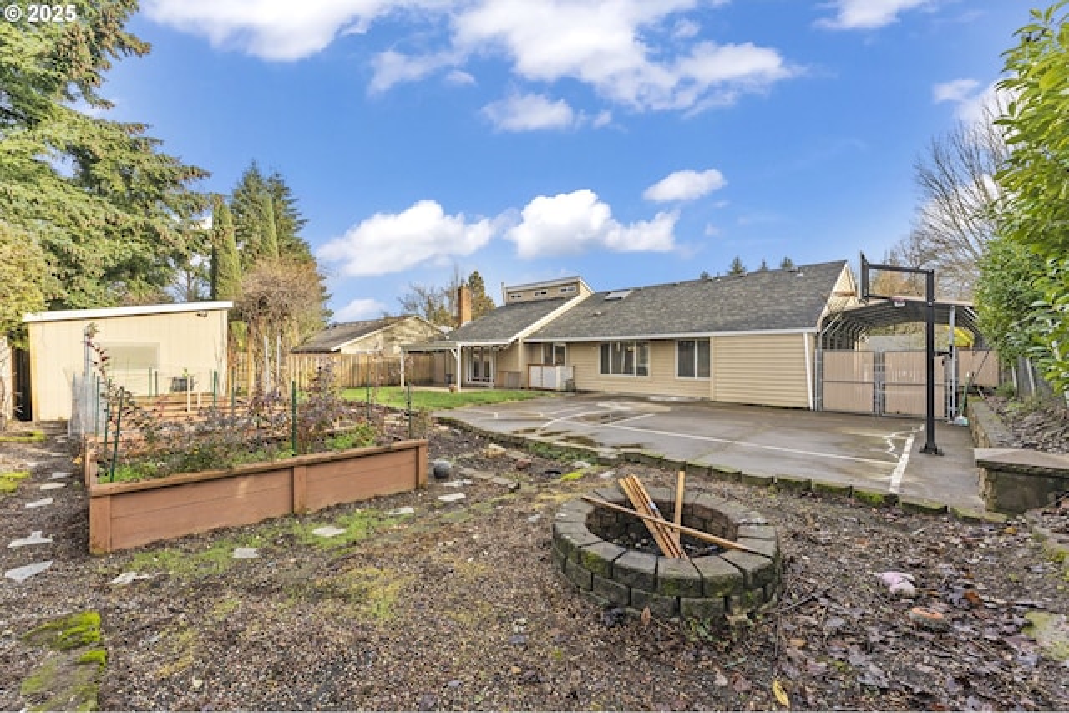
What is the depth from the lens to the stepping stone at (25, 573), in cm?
342.2
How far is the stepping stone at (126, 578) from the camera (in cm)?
330.5
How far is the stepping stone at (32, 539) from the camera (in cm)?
402.3
